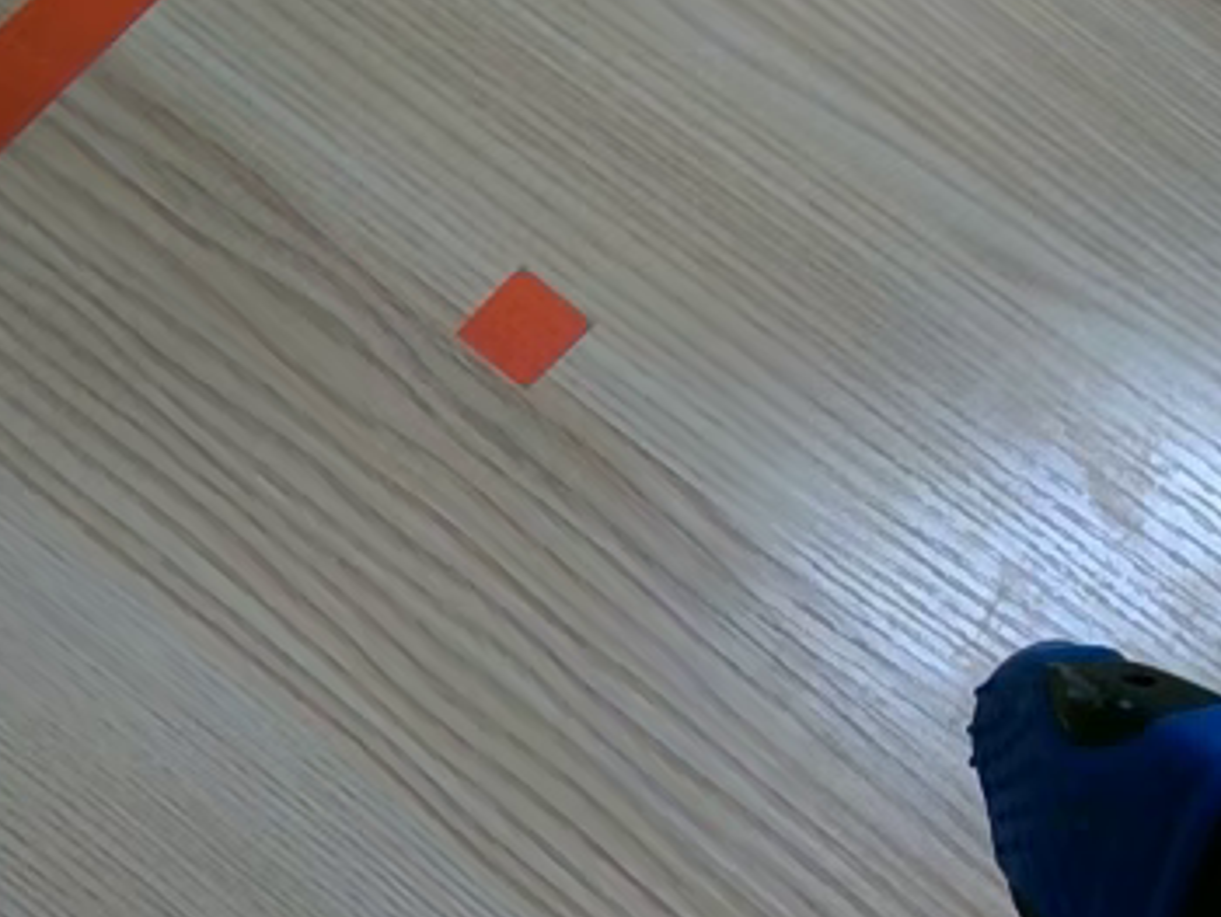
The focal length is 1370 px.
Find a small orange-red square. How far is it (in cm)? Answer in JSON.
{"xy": [528, 329], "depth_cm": 27.2}
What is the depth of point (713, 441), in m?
0.270
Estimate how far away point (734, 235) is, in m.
0.279
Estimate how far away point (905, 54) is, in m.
0.290
